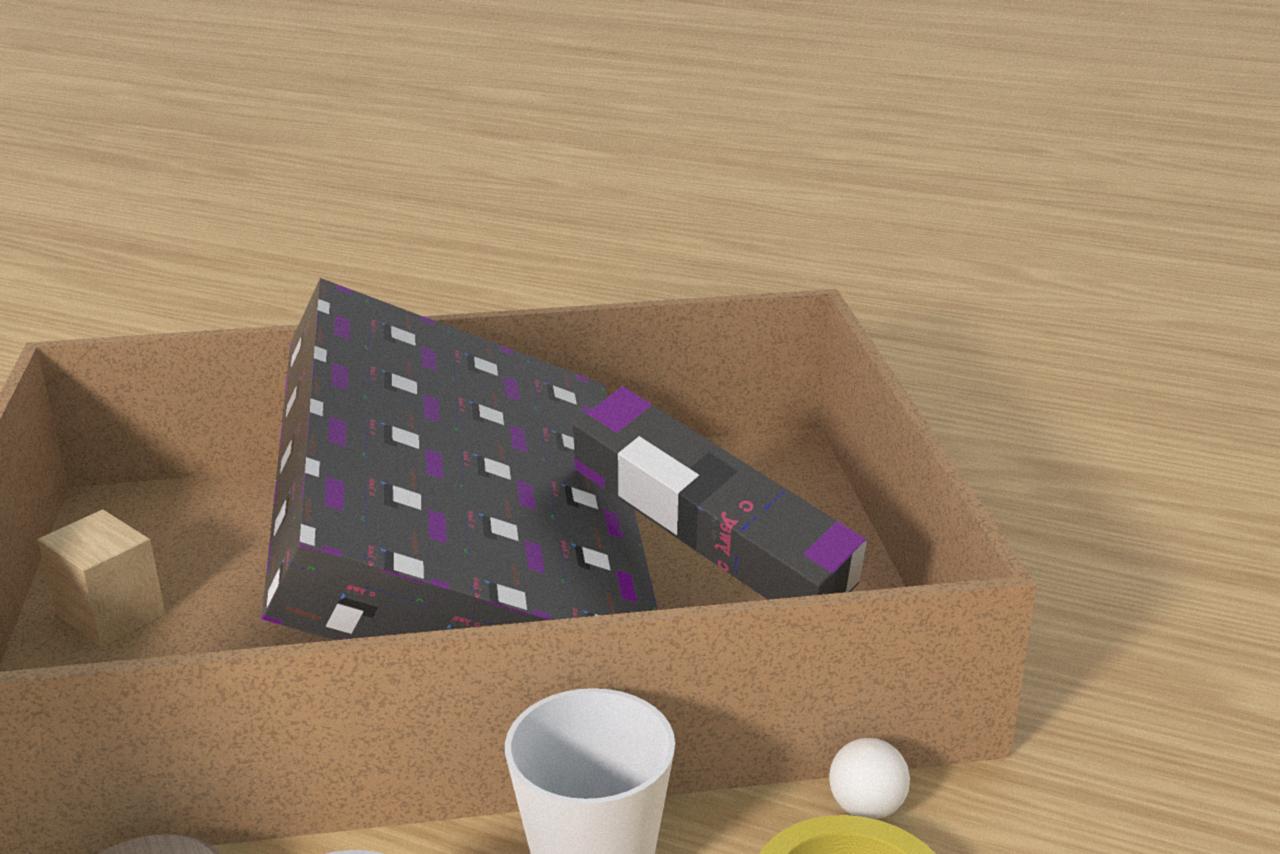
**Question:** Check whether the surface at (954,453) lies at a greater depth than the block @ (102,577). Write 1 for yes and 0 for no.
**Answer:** 1

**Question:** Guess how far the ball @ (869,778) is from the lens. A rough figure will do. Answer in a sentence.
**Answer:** Relative to the camera, the ball @ (869,778) sits at a depth of 30 inches.

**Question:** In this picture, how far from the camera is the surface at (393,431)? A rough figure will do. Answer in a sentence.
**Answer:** The surface at (393,431) has a depth from the camera of 33 inches.

